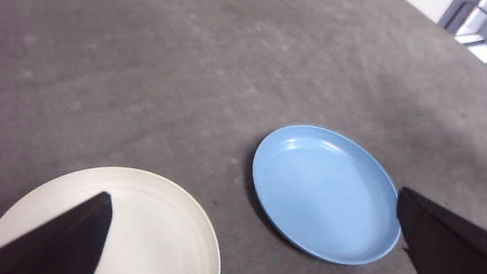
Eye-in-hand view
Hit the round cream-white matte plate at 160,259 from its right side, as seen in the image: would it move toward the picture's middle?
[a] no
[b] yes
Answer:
a
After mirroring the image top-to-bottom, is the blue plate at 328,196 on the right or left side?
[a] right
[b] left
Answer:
a
